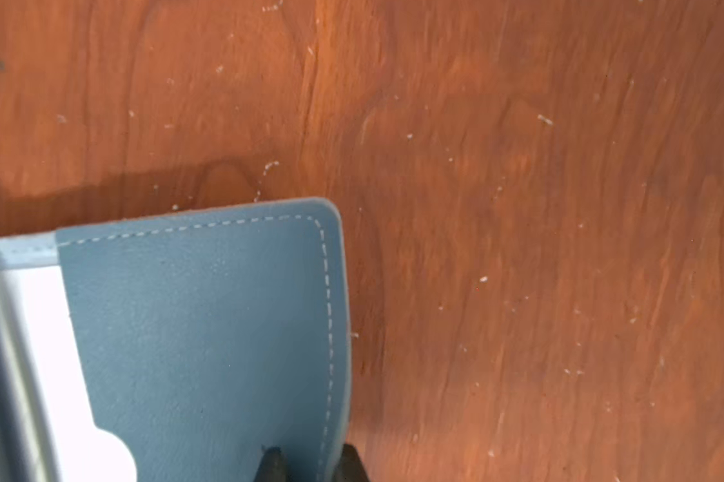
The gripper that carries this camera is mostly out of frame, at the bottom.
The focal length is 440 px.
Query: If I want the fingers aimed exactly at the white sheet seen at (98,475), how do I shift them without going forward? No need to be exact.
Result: Left by 0.05 meters / down by 0.01 meters
